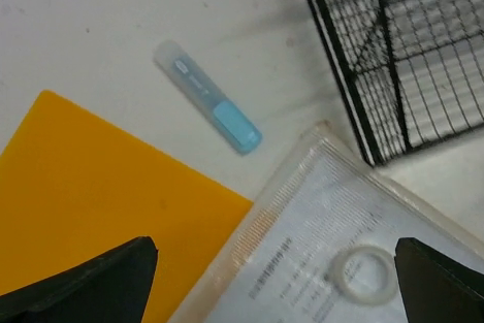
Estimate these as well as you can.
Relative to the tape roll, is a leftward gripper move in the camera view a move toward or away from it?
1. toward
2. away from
2
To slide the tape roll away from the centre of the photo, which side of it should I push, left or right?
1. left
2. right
1
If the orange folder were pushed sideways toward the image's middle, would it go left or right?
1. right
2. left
1
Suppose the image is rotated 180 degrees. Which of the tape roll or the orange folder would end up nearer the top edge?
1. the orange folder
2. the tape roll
2
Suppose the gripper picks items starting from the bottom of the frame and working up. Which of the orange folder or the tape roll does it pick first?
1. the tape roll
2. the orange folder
1
